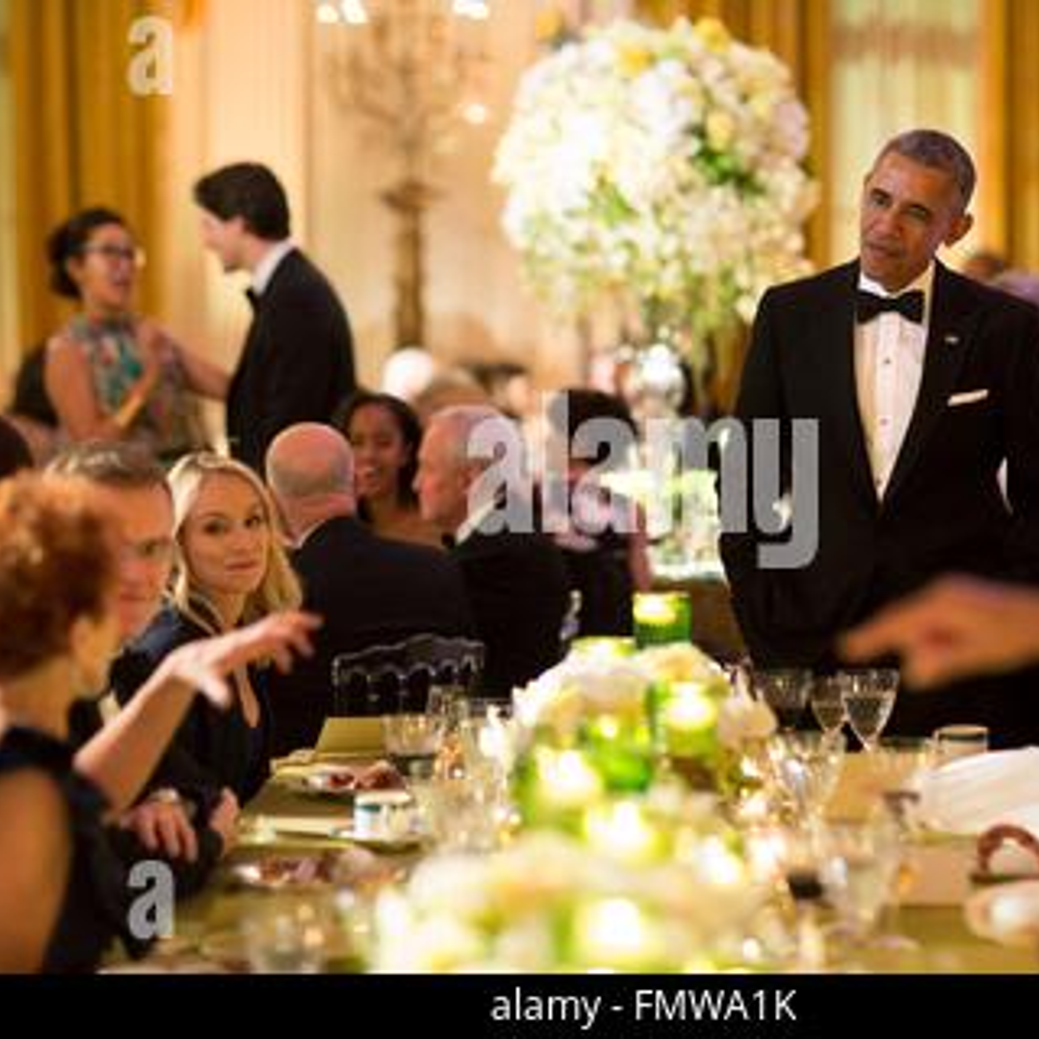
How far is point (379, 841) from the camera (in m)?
3.638
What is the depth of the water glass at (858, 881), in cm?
281.4
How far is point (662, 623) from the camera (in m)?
3.947
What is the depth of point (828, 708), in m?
4.145
